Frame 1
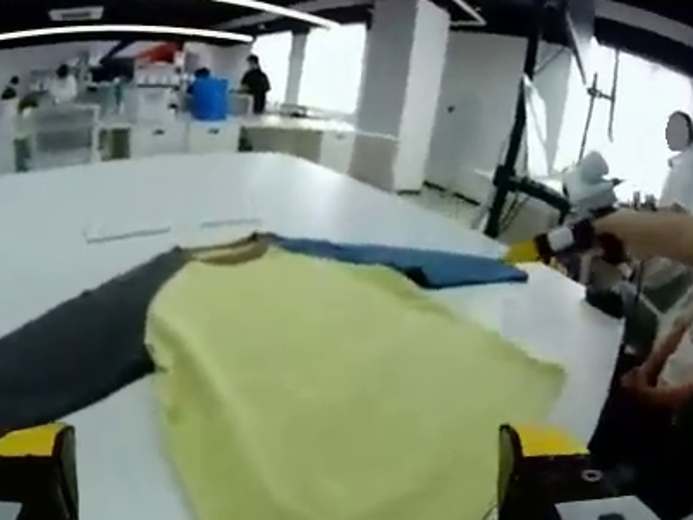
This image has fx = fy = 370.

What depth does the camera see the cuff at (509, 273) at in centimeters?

57 centimetres

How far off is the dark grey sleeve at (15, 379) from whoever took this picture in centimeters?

18 centimetres

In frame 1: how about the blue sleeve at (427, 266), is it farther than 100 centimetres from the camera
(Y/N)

N

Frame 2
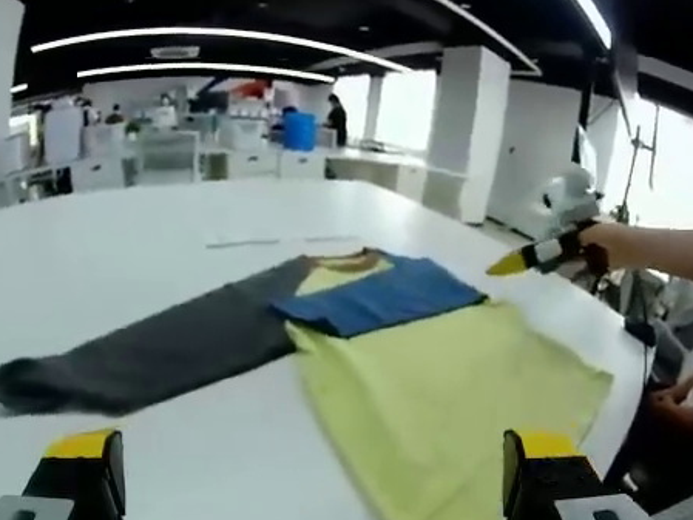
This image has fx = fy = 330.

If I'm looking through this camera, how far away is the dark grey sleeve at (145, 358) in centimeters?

24 centimetres

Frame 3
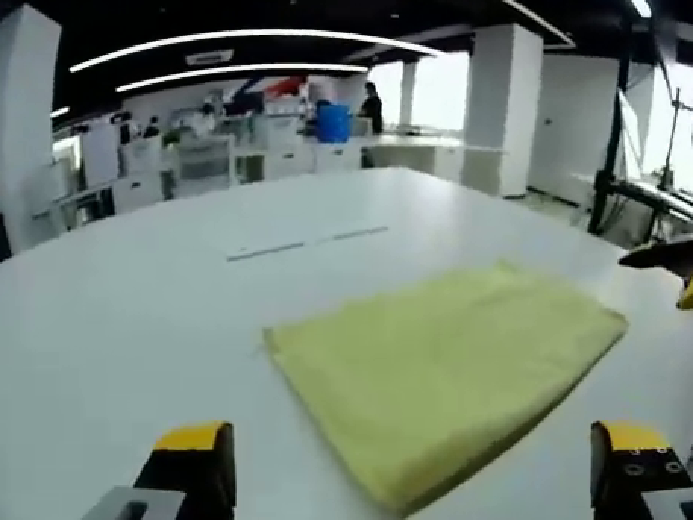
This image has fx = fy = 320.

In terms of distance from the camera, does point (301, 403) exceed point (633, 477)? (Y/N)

Y

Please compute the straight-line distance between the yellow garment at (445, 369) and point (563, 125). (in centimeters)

504 centimetres

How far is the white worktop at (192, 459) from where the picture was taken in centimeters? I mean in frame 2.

17 centimetres

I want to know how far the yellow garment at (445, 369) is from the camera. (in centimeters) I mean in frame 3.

26 centimetres

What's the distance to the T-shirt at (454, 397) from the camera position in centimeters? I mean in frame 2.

27 centimetres

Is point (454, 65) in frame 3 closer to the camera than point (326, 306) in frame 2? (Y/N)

N

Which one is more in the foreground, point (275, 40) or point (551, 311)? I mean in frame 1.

Point (551, 311)

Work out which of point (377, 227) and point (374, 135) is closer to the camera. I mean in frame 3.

Point (377, 227)

